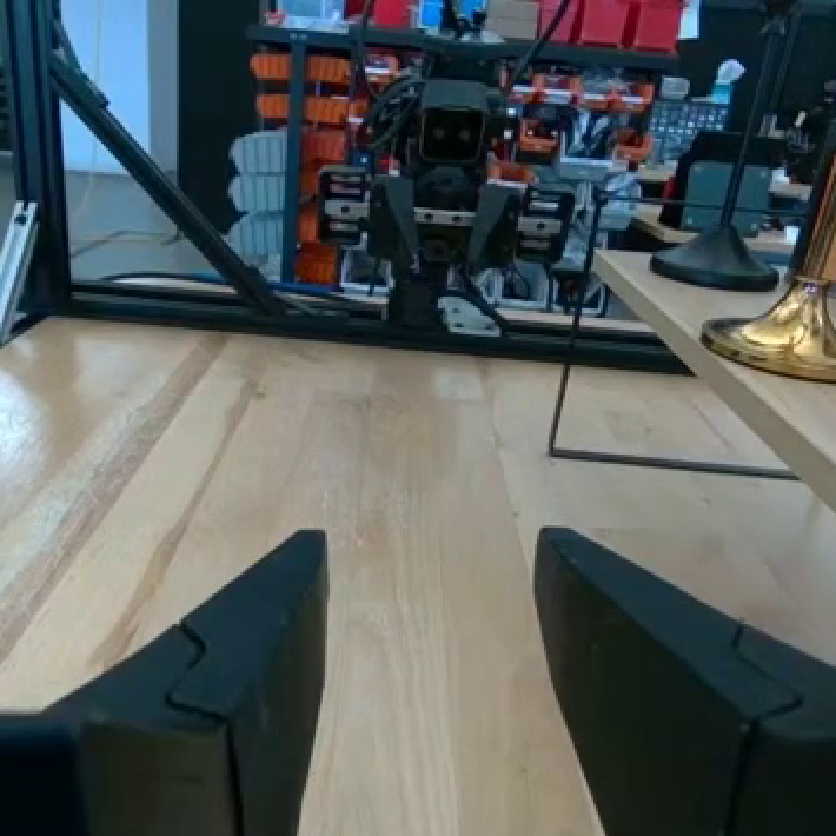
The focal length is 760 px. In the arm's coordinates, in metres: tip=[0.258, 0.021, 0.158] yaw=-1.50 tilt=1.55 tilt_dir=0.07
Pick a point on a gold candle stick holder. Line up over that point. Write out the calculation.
Gold candle stick holder: pixel (790, 342)
Going straight down, the gripper lands: below the image
Offset right in the image ~ 0.151 m
Offset up in the image ~ 0.183 m
Image right, in the arm's axes = (cos(yaw), sin(yaw)) = (cos(-1.50), sin(-1.50)) = (0.071, -0.997)
Image up, in the arm's axes = (-sin(yaw), cos(yaw)) = (0.997, 0.071)
Move = offset right * image right + offset up * image up = 0.151 * (0.071, -0.997) + 0.183 * (0.997, 0.071) = (0.193, -0.138) m
Goal = tip + move = (0.258, 0.021) + (0.193, -0.138) = (0.451, -0.117) m
Distance to move = sqrt(0.193**2 + (-0.138)**2) = 0.237 m
Lined up already (within 0.02 m)? 0.237 >= 0.02, so no
